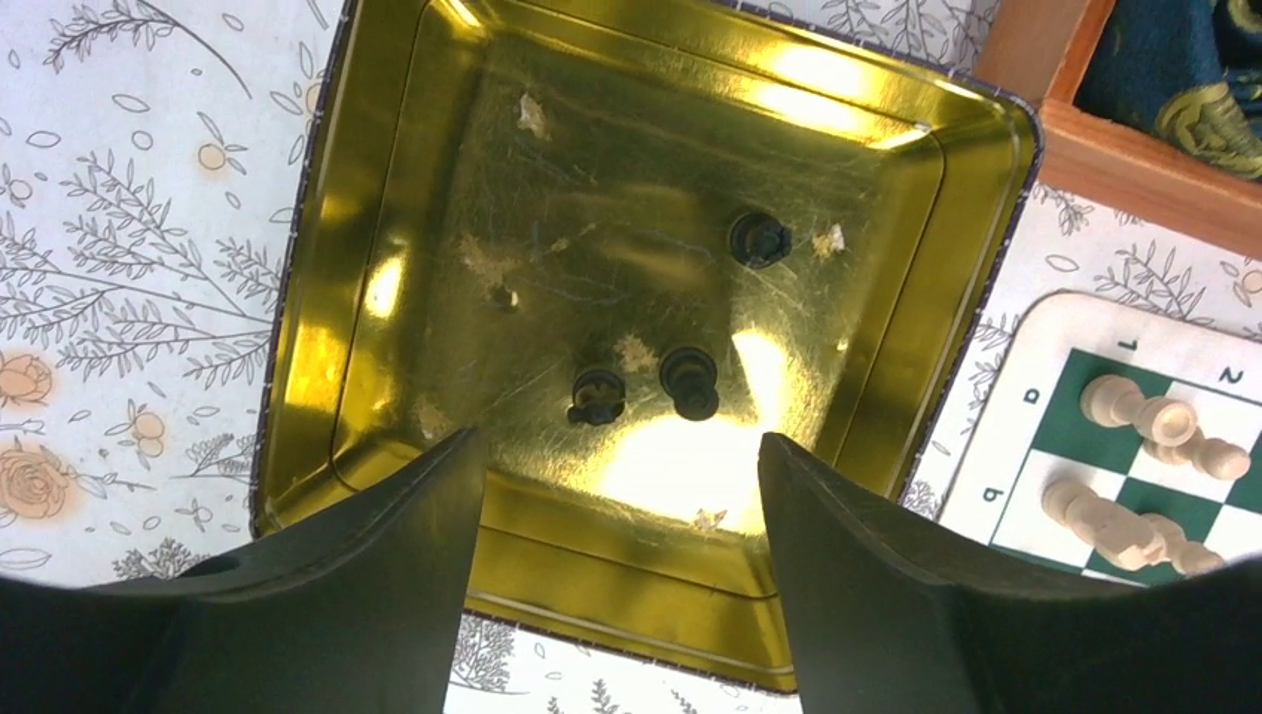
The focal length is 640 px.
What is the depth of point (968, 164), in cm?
17.8
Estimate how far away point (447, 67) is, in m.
0.193
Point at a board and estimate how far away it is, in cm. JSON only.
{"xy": [1084, 338], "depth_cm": 21.2}
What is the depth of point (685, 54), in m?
0.190
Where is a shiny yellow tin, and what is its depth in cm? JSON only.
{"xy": [558, 134], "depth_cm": 19.7}
